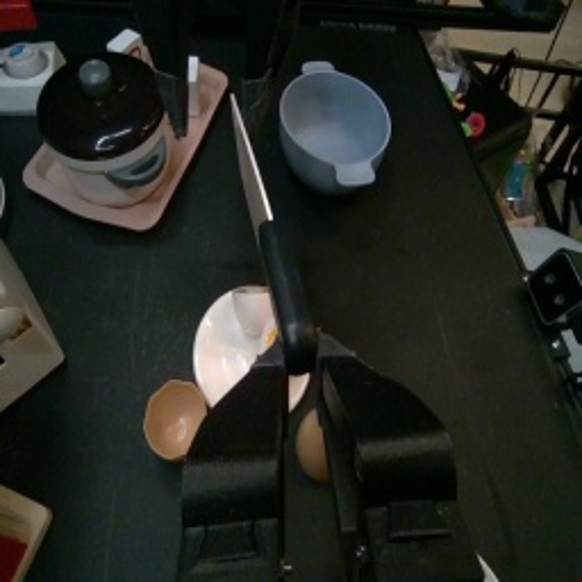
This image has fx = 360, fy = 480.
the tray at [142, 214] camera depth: 346 millimeters
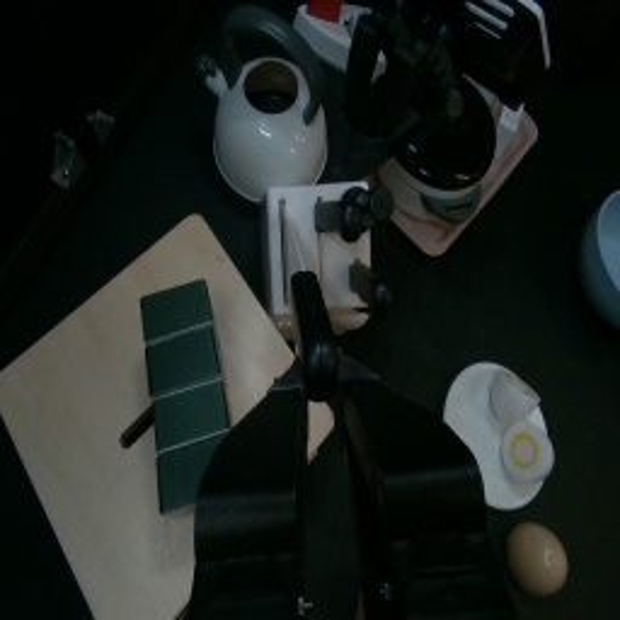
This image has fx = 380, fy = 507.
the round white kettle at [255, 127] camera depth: 342 millimeters
